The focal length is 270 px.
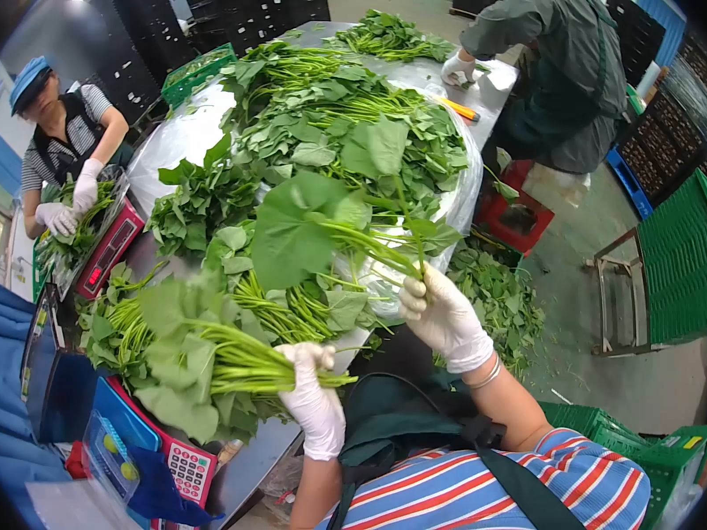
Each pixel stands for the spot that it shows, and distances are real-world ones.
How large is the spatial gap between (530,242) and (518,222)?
0.23 m

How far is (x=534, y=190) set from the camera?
842 millimetres

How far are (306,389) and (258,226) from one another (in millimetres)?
167

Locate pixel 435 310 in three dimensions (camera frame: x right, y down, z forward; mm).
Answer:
(93, 52, 297)

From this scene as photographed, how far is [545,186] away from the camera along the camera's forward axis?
792 millimetres

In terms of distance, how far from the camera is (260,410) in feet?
1.07

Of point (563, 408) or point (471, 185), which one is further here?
point (563, 408)

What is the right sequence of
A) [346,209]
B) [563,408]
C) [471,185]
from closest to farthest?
1. [346,209]
2. [471,185]
3. [563,408]

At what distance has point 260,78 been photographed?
1.745 ft

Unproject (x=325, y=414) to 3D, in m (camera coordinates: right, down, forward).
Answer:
(-0.030, 0.159, 0.255)

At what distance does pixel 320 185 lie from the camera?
7.42 inches

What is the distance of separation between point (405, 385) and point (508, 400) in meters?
0.18

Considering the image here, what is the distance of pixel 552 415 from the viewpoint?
31.92 inches

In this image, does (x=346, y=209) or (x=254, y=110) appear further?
(x=254, y=110)

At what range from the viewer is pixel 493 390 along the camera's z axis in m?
0.29

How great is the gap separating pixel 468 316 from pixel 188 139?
93.3 cm

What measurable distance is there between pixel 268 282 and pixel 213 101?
996mm

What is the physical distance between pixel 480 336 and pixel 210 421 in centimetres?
29.8

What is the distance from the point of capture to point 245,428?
29.7cm

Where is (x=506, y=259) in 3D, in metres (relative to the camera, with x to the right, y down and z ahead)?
(0.728, -0.030, 1.146)

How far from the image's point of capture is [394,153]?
0.19m

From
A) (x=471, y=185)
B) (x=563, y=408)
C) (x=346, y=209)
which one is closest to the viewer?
(x=346, y=209)
